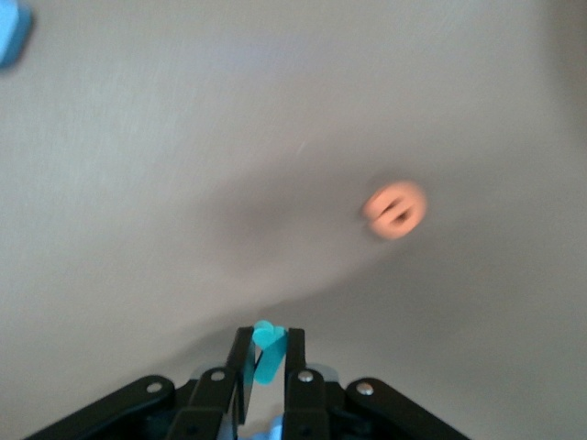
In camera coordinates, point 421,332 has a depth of 20.1 cm.
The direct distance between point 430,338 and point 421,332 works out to 0.7 cm.
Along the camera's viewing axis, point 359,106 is 17.6 cm out.
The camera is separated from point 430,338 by 20.3 cm.
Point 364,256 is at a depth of 18.9 cm.
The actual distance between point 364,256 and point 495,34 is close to 13.0 cm.
